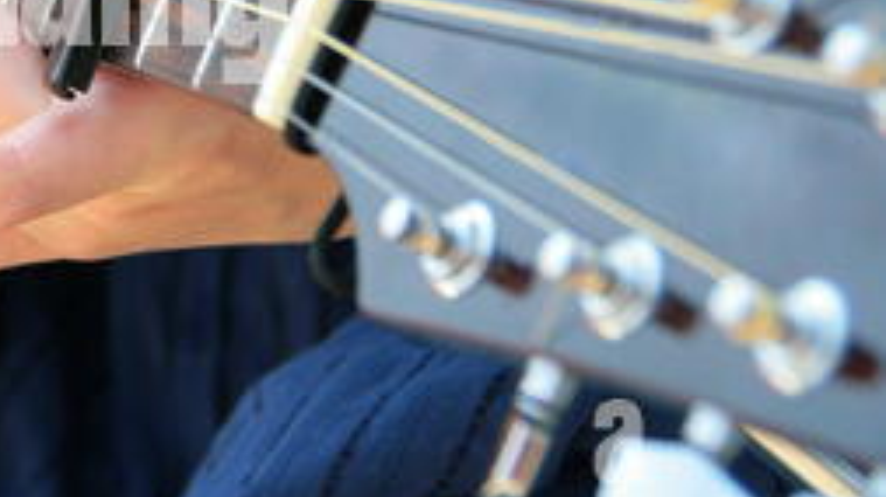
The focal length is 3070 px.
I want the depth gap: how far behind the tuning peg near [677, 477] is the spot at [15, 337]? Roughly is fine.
0.35 meters, approximately.
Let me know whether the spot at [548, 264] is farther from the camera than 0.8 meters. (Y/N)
N
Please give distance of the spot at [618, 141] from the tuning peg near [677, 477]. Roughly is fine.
I'd say 0.06 meters.
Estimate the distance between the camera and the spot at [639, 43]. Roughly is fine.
Its depth is about 0.46 meters.
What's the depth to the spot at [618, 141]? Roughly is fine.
It's about 0.46 meters away.
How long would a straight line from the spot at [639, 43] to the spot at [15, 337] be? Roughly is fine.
Straight line: 0.35 meters.
